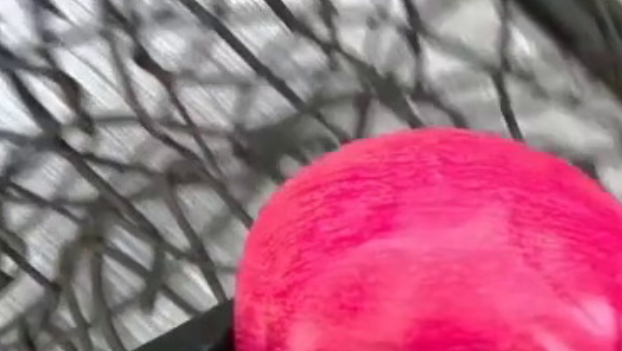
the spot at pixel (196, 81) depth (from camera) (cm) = 22
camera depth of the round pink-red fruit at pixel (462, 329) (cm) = 6
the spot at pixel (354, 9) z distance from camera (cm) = 21
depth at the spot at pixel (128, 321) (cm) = 21
